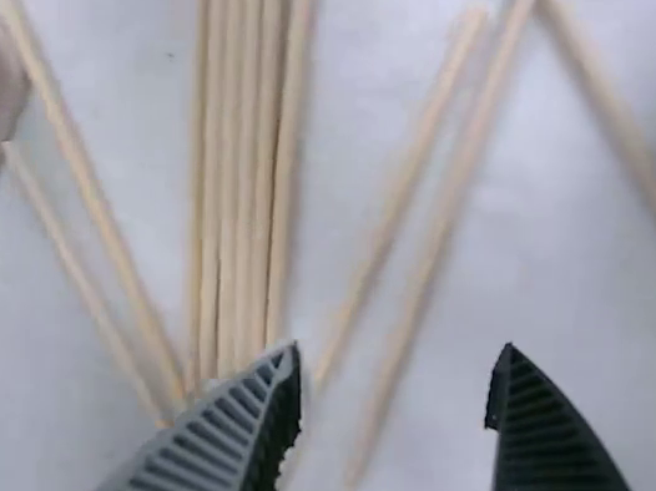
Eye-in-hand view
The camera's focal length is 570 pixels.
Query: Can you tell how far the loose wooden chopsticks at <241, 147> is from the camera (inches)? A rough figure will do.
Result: Roughly 7 inches
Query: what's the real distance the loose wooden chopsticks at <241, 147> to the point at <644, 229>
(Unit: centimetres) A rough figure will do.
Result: Roughly 12 centimetres
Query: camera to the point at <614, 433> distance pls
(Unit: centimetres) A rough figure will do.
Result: Roughly 18 centimetres
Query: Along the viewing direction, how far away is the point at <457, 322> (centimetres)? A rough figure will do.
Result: Roughly 18 centimetres
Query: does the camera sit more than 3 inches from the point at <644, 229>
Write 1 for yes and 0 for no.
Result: 1
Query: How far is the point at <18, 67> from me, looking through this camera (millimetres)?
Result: Roughly 173 millimetres
